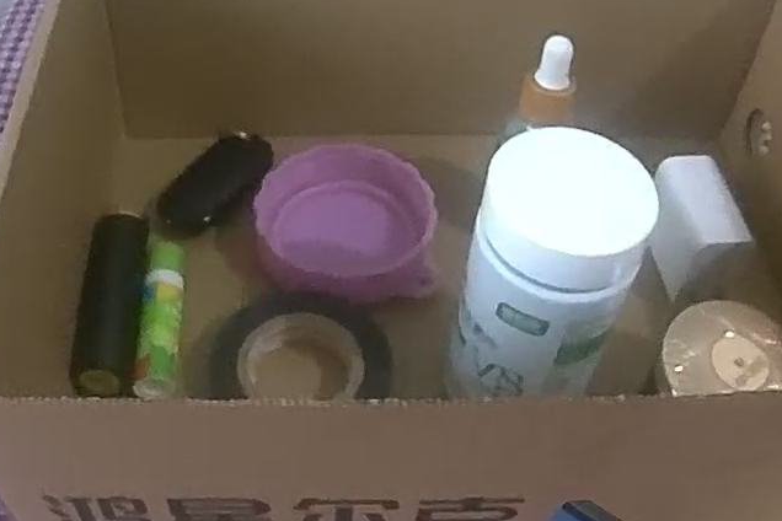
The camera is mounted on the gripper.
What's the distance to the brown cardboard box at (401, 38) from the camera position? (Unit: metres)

0.357 metres from the camera.

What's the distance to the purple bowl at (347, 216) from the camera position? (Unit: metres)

0.343 metres from the camera.

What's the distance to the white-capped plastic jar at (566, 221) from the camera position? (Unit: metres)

0.232 metres from the camera.

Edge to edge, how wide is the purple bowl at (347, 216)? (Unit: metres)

About 0.066 metres across.

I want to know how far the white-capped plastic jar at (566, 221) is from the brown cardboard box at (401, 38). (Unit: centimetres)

Around 15.1 centimetres.

